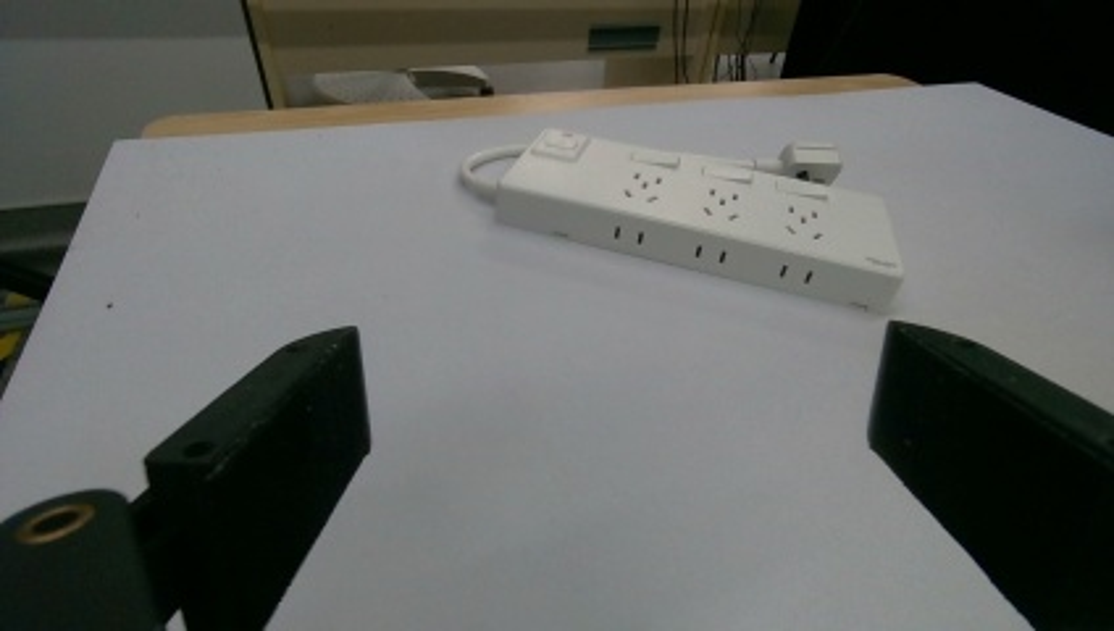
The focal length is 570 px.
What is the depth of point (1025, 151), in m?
0.479
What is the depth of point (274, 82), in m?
1.320
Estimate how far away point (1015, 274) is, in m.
0.330
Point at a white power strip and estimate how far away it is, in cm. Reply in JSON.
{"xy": [702, 214], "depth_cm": 30.4}
